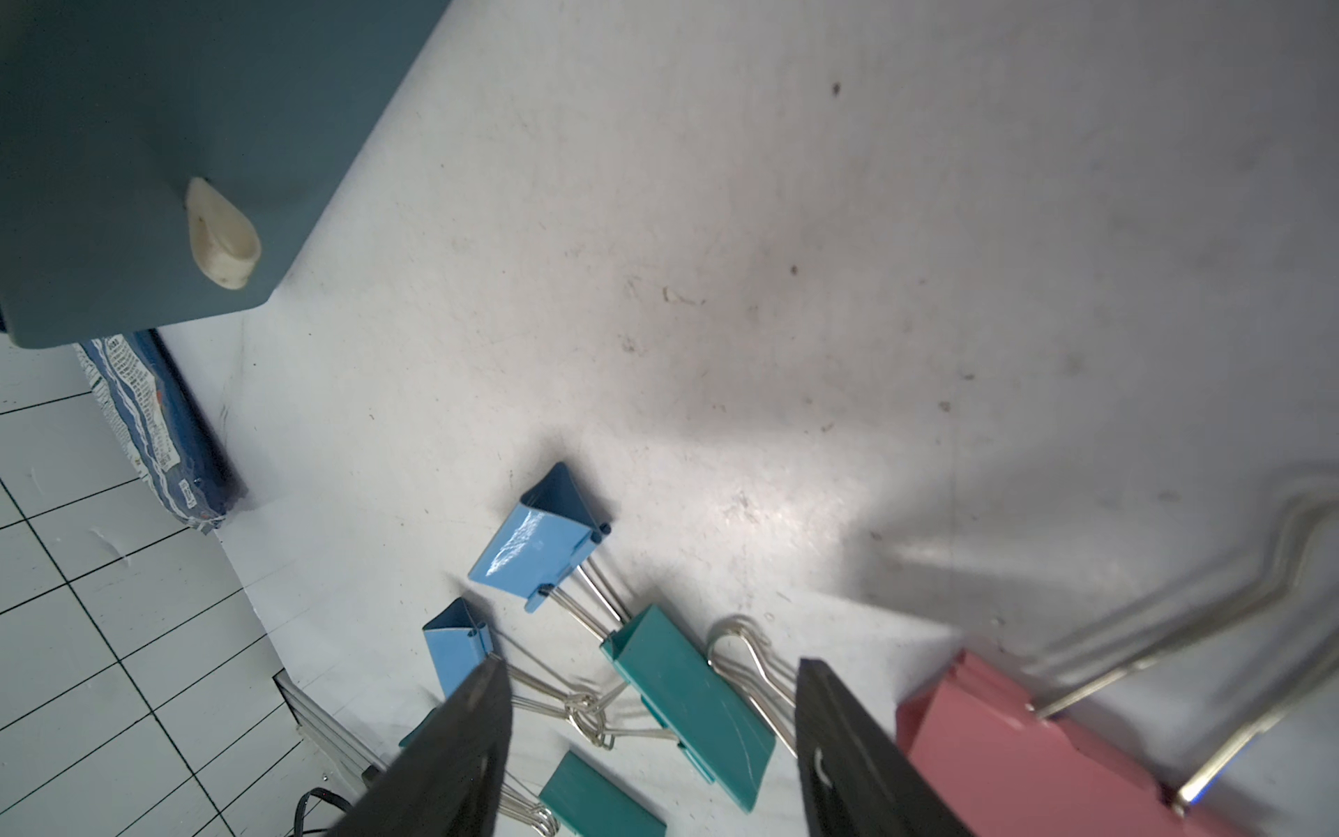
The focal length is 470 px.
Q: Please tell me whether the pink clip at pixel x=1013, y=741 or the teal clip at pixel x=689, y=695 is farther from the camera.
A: The teal clip
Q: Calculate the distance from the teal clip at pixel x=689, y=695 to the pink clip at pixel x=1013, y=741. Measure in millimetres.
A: 71 millimetres
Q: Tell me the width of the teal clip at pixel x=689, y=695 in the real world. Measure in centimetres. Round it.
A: 2 centimetres
